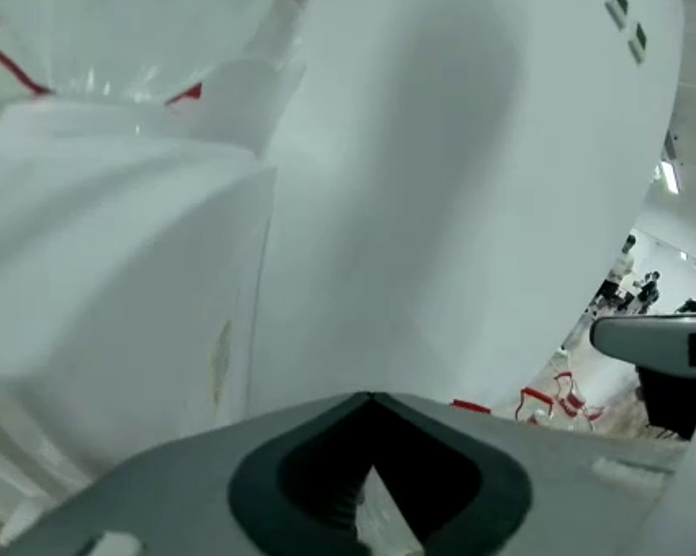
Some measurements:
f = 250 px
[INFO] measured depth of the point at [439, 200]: 32.9 cm.
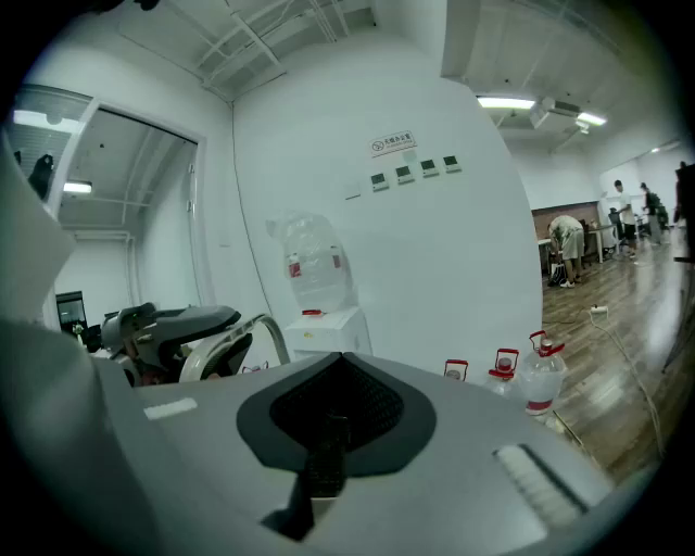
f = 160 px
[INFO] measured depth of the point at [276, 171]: 87.8 cm.
